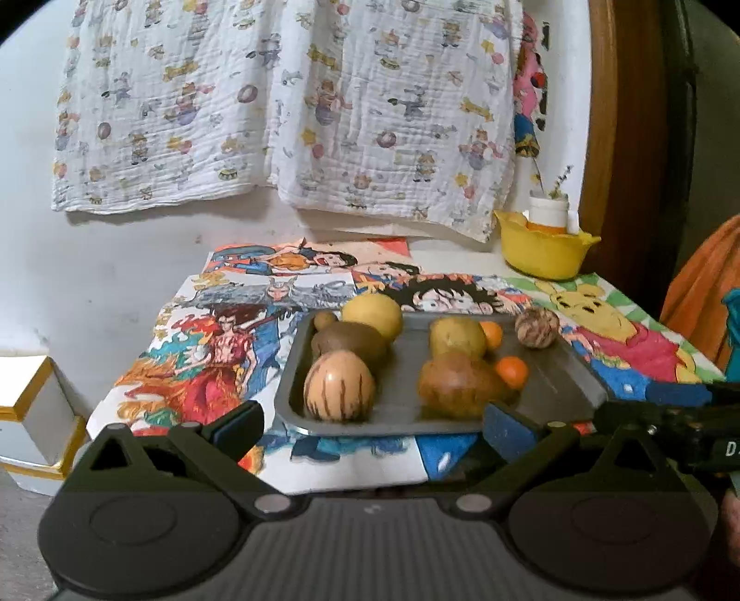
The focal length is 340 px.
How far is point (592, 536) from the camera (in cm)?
4.2
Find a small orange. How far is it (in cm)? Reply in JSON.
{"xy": [512, 370], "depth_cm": 28.9}
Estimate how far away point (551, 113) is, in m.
0.59
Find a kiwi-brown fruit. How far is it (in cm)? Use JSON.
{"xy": [360, 339], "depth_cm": 29.2}
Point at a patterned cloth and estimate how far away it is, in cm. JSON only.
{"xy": [379, 107], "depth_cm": 52.9}
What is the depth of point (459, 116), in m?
0.55
